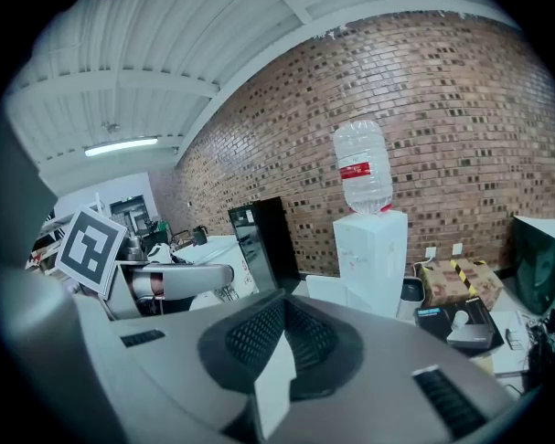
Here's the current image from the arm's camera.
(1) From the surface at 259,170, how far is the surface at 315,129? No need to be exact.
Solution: around 70 cm
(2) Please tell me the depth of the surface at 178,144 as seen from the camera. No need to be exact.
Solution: around 238 cm
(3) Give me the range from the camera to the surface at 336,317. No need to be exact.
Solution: around 6 cm
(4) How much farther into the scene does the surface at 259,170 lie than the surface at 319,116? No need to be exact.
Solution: around 52 cm
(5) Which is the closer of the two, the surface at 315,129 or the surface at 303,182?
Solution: the surface at 315,129
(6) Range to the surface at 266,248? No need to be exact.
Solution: around 114 cm
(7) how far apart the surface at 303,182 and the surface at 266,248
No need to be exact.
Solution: around 66 cm
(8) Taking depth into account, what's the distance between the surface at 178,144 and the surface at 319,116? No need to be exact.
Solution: around 300 cm
